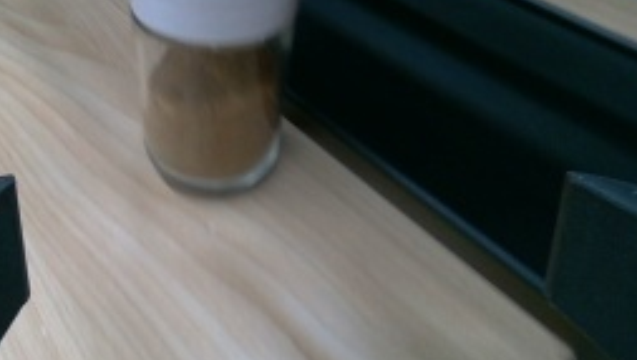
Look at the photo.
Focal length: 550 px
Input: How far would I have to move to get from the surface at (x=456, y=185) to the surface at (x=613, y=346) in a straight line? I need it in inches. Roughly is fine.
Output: 8 inches
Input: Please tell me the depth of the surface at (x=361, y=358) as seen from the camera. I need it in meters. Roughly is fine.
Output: 0.24 meters
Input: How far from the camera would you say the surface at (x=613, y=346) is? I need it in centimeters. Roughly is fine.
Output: 10 centimeters
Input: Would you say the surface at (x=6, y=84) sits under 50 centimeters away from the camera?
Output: yes
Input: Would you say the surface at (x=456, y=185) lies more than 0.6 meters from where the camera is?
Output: no
